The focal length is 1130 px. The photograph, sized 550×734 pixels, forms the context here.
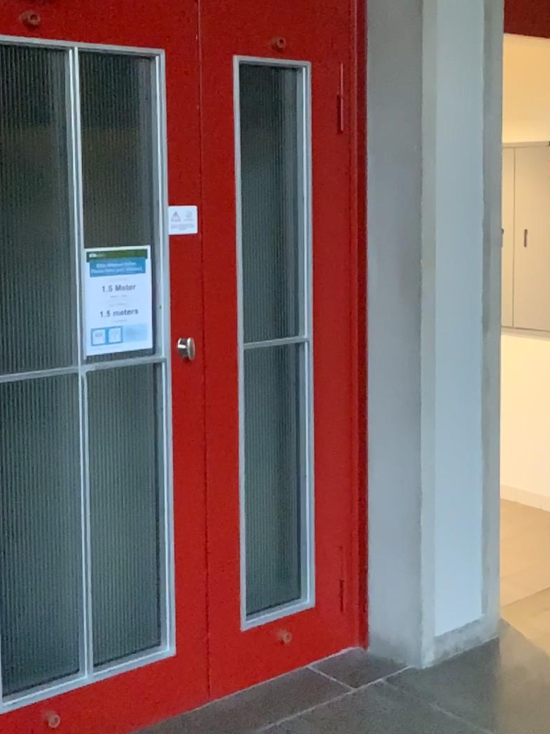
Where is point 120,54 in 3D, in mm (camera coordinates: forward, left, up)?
(3081, 426, 860)

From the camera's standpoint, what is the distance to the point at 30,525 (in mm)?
3170

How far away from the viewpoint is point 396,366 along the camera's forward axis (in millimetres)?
3697

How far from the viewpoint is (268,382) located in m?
3.62

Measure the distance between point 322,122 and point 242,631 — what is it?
5.31ft

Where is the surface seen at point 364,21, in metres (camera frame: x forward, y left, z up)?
(3.52, -0.28, 1.10)

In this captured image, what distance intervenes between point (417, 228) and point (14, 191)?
4.26 feet

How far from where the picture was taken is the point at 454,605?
382 cm

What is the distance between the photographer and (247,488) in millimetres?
3592

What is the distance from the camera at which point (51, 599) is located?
3.23 m

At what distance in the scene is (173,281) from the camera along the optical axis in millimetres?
3289

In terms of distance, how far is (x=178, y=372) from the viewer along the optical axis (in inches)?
131

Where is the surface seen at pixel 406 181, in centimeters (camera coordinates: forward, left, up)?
(359, -42, 60)

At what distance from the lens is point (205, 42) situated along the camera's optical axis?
10.6ft
